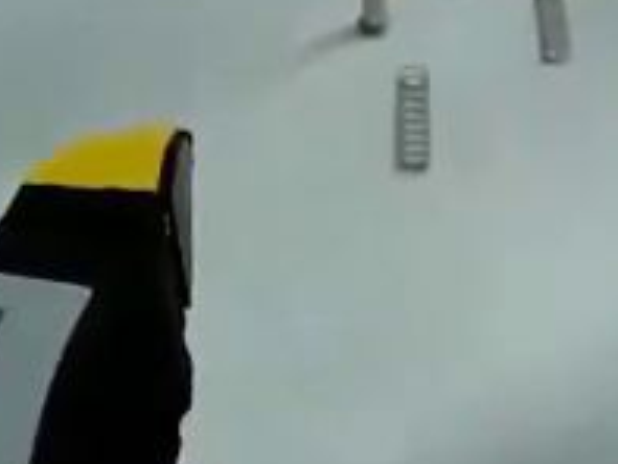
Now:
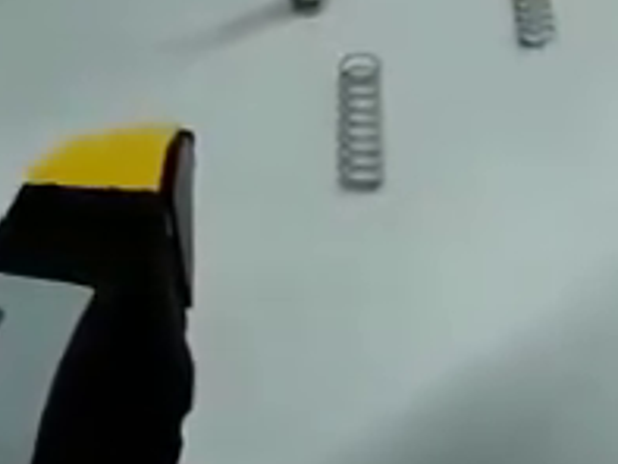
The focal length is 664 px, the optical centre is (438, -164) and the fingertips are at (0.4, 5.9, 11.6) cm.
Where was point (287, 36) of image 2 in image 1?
[355, 55]
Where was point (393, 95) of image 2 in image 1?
[438, 103]
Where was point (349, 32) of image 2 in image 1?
[405, 51]
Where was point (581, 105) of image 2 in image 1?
[595, 111]
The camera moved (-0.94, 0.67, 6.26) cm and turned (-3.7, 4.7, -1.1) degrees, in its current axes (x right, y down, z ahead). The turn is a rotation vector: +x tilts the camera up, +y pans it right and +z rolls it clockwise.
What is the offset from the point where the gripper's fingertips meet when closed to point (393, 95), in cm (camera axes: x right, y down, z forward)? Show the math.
Match in image 1: (438, 103)
Lens distortion: significant, but it mostly cancels in the depth
Corrected for the turn = (438, 103) rotated by (3.7, -4.7, 1.1) degrees = (379, 55)
Shift in y = 55 - 95 = -40 px
Pixels from centre = 55 - (-164) = 219 px
Depth = (focal length * move down - pixels from centre * move ahead) / shift = (664 * 0.67 - 219 * 6.26) / (-40) = (444.88 - 1370.94) / (-40) = -926.06 / (-40) = 23.2 cm
Right of the camera: about -1.6 cm
Down from the camera: about 9.5 cm
Offset = (right, down, depth) - fingertips = (-1.6, 9.5, 23.2) - (0.4, 5.9, 11.6) = (-2.0, 3.6, 11.6) cm
Would the fingertips close on that exact spot? no
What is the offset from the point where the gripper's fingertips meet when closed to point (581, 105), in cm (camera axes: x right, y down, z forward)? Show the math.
Match in image 1: (595, 111)
Lens distortion: significant, but it mostly cancels in the depth
Corrected for the turn = (595, 111) rotated by (3.7, -4.7, 1.1) degrees = (531, 61)
Shift in x = 531 - 581 = -50 px
Pixels from centre = 531 - 438 = 93 px
Depth = (focal length * move right - pixels from centre * move ahead) / shift = (664 * (-0.94) - 93 * 6.26) / (-50) = (-624.16 - 582.18) / (-50) = -1206.34 / (-50) = 24.1 cm
Right of the camera: about 5.6 cm
Down from the camera: about 10.6 cm
Offset = (right, down, depth) - fingertips = (5.6, 10.6, 24.1) - (0.4, 5.9, 11.6) = (5.2, 4.7, 12.5) cm
Would the fingertips close on that exact spot? no
